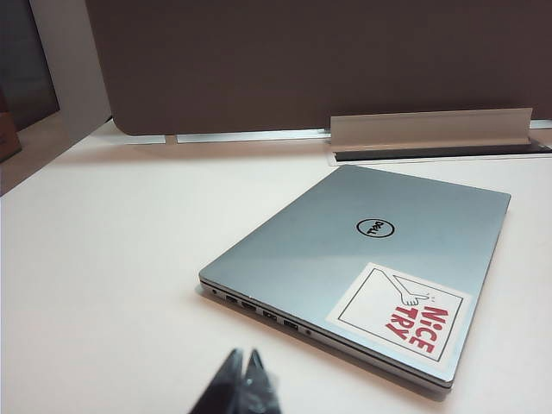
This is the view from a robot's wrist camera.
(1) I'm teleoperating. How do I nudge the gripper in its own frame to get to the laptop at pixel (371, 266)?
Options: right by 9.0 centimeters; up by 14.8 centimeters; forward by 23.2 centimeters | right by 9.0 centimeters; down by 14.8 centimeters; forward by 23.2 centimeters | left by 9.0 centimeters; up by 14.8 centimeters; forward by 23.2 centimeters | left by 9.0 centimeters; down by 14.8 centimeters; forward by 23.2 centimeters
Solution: right by 9.0 centimeters; down by 14.8 centimeters; forward by 23.2 centimeters
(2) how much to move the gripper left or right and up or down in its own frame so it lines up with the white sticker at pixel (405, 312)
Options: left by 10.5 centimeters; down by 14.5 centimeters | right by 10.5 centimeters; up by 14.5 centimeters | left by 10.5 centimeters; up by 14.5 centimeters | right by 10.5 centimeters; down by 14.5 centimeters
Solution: right by 10.5 centimeters; down by 14.5 centimeters
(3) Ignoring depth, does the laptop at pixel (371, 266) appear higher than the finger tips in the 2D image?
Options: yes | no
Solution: yes
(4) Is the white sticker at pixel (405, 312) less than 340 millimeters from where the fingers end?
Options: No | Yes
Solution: Yes
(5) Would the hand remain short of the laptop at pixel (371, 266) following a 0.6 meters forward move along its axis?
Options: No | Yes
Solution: No
